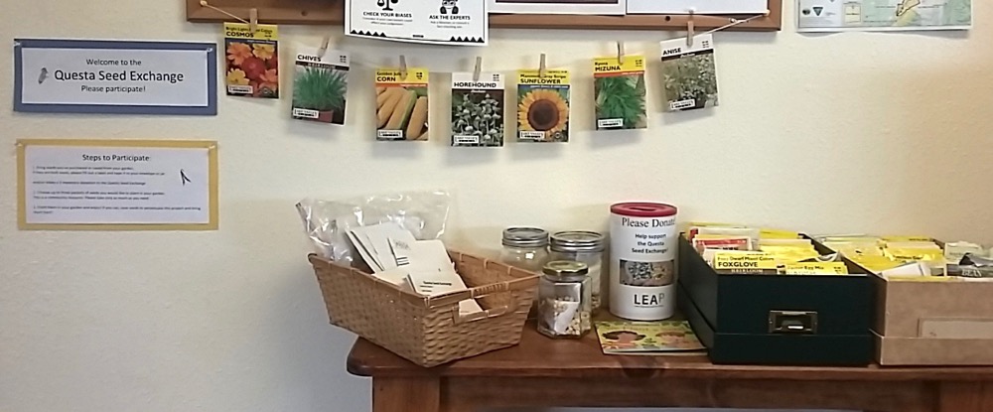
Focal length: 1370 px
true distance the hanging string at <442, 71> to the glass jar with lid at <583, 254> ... 1.1 ft
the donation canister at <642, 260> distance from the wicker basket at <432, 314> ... 1.2 ft
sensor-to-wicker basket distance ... 5.6 ft
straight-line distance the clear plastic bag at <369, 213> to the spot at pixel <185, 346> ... 1.2 ft
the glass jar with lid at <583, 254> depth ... 6.4 ft
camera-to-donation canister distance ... 6.4 ft
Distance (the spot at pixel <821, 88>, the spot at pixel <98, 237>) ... 3.6 ft
